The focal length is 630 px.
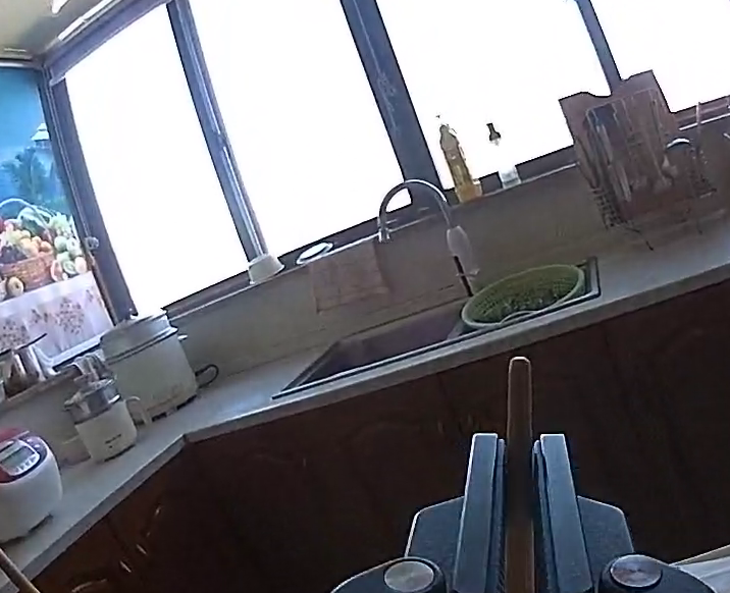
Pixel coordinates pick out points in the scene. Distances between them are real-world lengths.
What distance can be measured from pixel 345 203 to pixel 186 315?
2.167 ft

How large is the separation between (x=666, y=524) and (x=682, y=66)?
1.181 meters

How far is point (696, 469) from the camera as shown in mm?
1117

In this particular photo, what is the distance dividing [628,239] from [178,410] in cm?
133.4

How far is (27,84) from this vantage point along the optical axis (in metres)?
2.072

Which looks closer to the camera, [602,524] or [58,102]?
[602,524]

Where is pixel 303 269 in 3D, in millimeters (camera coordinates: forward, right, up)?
(1867, -185, 79)

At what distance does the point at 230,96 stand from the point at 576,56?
1.085m

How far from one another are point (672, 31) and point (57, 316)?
209.9cm

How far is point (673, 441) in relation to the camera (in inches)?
44.04

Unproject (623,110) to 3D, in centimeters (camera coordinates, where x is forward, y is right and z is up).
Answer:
(129.5, 57.5, 42.9)

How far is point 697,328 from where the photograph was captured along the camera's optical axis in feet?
3.411

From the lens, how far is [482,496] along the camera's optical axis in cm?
9.8

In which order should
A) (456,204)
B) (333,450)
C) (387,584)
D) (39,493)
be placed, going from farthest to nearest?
(456,204)
(333,450)
(39,493)
(387,584)

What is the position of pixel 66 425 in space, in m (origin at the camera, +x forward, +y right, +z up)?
(1.616, -0.864, -0.355)

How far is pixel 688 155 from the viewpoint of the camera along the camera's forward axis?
4.144ft

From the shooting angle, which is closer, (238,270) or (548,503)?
(548,503)

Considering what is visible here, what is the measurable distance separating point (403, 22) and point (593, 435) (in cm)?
122.6

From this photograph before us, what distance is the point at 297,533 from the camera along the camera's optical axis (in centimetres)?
150.1

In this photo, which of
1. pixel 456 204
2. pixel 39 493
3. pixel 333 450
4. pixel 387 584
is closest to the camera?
pixel 387 584

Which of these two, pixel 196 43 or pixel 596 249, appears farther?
pixel 196 43

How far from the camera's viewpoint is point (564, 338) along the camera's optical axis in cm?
113.7

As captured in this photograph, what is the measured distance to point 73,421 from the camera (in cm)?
149.8
